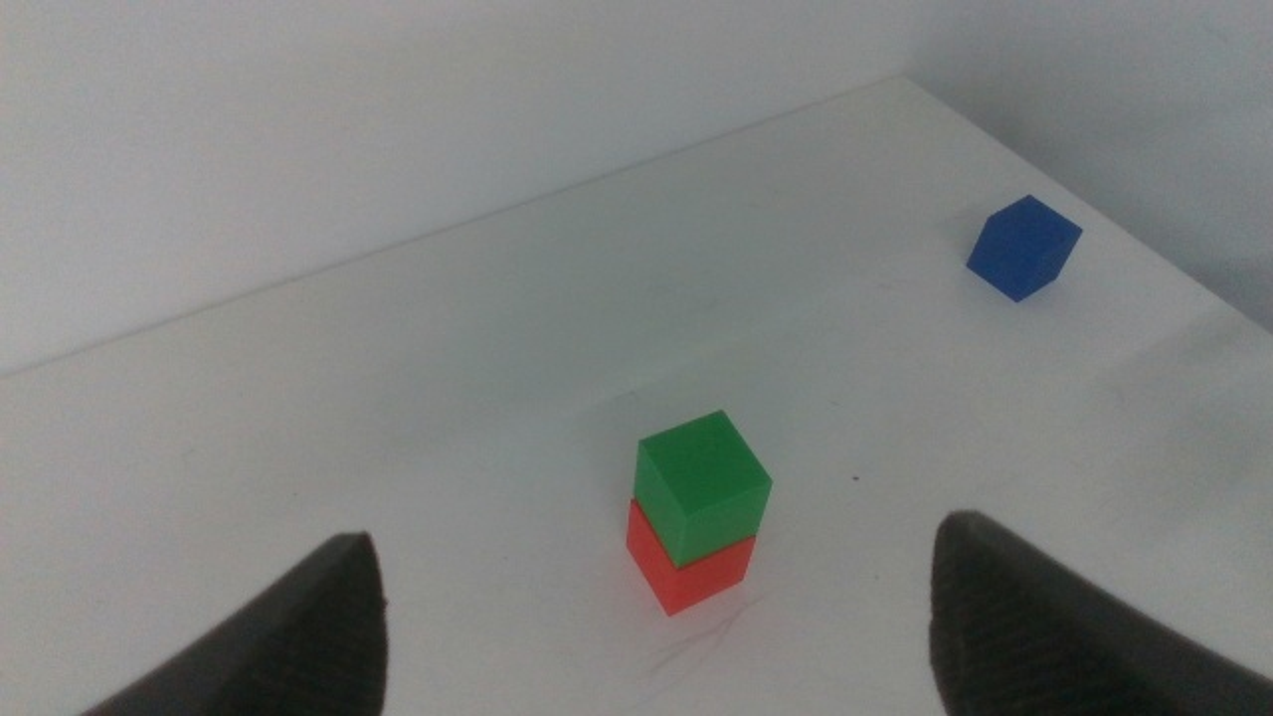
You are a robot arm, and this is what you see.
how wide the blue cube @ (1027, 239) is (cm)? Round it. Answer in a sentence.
The estimated width of the blue cube @ (1027, 239) is 7 cm.
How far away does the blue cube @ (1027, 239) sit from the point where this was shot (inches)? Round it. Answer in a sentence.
The estimated depth of the blue cube @ (1027, 239) from the camera is 26 in.
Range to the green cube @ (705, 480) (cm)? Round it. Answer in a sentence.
The z-distance from the camera to the green cube @ (705, 480) is 44 cm.
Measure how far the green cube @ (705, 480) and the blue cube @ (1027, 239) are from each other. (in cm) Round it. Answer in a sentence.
The estimated distance from the blue cube @ (1027, 239) to the green cube @ (705, 480) is 36 cm.
